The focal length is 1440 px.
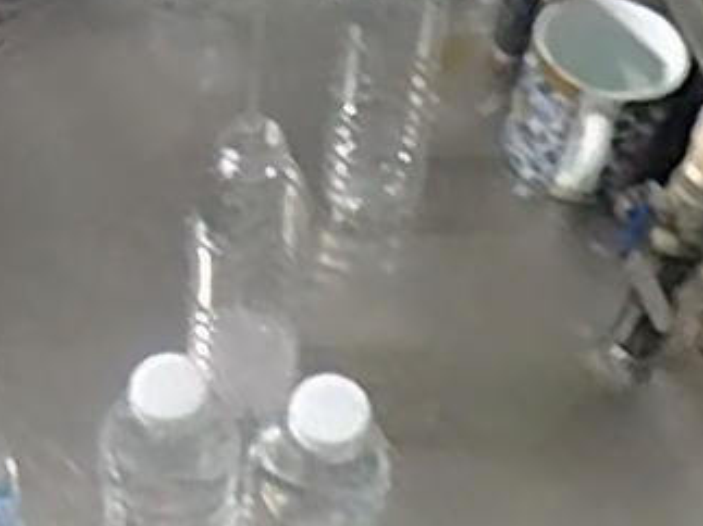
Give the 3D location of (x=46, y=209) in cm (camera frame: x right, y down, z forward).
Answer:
(-19.1, -3.3, 88.7)

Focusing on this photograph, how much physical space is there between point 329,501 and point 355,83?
0.270m

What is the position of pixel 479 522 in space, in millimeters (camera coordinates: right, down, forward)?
(68, 138, 799)

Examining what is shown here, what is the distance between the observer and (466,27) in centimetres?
105.1

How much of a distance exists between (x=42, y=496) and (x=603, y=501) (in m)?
0.305

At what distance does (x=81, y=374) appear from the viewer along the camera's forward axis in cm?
76.9

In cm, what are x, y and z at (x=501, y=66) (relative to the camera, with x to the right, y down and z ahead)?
(10.3, -13.6, 99.5)

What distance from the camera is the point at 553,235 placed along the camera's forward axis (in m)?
0.920

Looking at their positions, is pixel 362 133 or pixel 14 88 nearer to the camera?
pixel 362 133

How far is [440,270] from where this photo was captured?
0.924 m

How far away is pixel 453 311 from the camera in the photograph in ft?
3.044

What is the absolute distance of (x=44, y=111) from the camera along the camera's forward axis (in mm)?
946

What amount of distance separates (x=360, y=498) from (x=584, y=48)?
35.8cm

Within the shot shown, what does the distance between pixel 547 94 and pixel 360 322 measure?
18.9cm

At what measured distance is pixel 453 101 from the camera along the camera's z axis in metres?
1.052

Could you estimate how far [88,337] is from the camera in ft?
2.563

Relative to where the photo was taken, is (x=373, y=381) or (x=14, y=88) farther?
(x=14, y=88)

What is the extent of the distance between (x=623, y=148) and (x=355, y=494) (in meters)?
0.335

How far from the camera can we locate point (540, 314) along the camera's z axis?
92.3cm

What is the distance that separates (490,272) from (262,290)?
180mm
